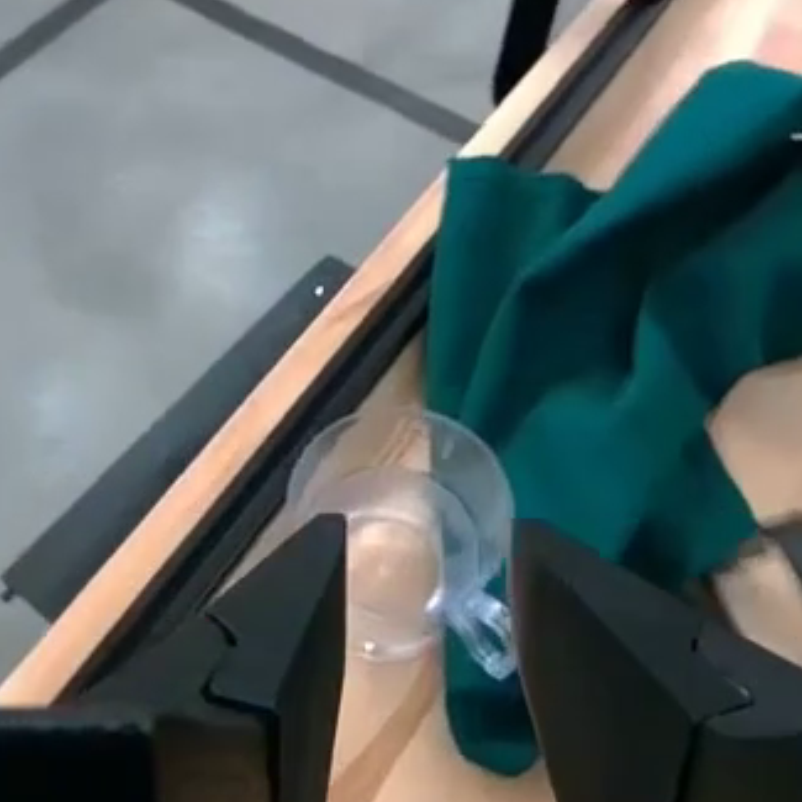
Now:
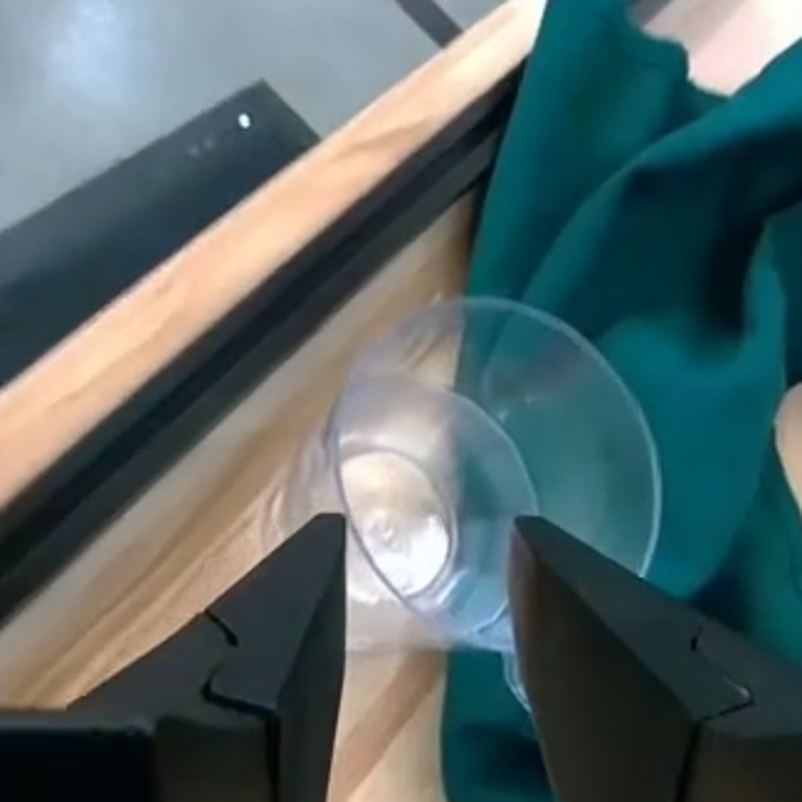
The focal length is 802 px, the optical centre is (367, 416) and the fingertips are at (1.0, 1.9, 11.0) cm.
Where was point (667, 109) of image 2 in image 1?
[563, 221]
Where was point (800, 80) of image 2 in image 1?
[639, 181]
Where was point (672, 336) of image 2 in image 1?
[589, 391]
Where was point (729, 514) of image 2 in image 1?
[627, 514]
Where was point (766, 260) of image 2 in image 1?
[646, 315]
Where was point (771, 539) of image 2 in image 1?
[700, 528]
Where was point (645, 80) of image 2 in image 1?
[536, 209]
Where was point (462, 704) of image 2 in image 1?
[455, 676]
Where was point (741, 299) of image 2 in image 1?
[631, 350]
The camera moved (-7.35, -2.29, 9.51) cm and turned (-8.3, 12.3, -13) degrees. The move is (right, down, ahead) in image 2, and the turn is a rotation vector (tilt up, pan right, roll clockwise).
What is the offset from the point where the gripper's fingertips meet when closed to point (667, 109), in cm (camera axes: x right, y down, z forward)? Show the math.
Same point in image 1: (563, 221)
Lens distortion: small
Without the rotation = (563, 221) rotated by (8.3, -12.3, 13) degrees = (445, 134)
Parallax in x = 445 − 667 = -222 px
Pixels from centre = 445 − 367 = 78 px
Depth = (focal length × move right − pixels from centre × move ahead) / parallax = (802 × (-7.35) − 78 × 9.51) / (-222) = (-5894.7 − 741.78) / (-222) = -6636.48 / (-222) = 29.9 cm
Right of the camera ≈ 11.3 cm
Down from the camera ≈ -11.6 cm
From the fingertips = (right, down, depth) − fingertips = (11.3, -11.6, 29.9) − (1.0, 1.9, 11.0) = (10.3, -13.5, 18.9) cm
Is that point where the fingertips would close? no
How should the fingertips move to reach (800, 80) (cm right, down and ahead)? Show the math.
Same point in image 1: (639, 181)
Lens distortion: small
Without the rotation = (639, 181) rotated by (8.3, -12.3, 13) degrees = (525, 115)
Parallax in x = 525 − 800 = -275 px
Pixels from centre = 525 − 367 = 158 px
Depth = (focal length × move right − pixels from centre × move ahead) / parallax = (802 × (-7.35) − 158 × 9.51) / (-275) = (-5894.7 − 1502.58) / (-275) = -7397.28 / (-275) = 26.9 cm
Right of the camera ≈ 14.7 cm
Down from the camera ≈ -11.4 cm
From the fingertips = (right, down, depth) − fingertips = (14.7, -11.4, 26.9) − (1.0, 1.9, 11.0) = (13.7, -13.3, 15.9) cm
Is that point where the fingertips would close? no
